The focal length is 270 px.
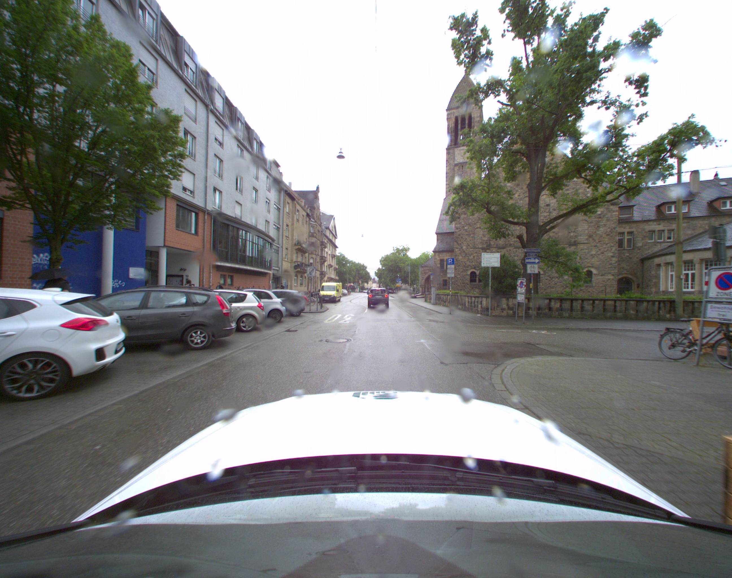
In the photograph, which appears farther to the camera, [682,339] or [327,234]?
[327,234]

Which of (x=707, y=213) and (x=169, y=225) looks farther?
(x=707, y=213)

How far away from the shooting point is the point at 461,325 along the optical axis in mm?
11754

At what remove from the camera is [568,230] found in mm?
29781

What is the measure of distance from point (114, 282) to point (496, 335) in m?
19.4

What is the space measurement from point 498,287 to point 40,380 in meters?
32.3

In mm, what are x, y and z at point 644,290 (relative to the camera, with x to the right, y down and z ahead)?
(15788, 202, 15836)

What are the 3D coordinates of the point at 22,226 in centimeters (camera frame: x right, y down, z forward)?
(-1355, -234, 1065)

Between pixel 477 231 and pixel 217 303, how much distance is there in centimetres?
3246

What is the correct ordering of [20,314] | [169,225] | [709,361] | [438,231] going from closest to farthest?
[20,314] → [709,361] → [169,225] → [438,231]

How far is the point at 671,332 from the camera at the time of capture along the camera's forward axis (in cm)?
660

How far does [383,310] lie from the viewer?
20.3 m

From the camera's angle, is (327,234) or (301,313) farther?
(327,234)

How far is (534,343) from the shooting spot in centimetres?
810

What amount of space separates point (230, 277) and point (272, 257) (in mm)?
11406

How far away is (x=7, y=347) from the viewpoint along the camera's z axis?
11.7 feet

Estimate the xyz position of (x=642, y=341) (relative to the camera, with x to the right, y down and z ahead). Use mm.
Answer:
(8789, 1715, 8865)

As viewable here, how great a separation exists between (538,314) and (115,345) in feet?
57.3

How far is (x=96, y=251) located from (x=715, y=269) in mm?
23248

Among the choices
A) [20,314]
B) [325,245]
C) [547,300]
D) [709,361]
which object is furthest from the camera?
[325,245]

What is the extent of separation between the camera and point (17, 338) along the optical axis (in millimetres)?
3628

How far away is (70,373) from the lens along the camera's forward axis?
3.91 m

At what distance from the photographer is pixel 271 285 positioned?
36047 millimetres
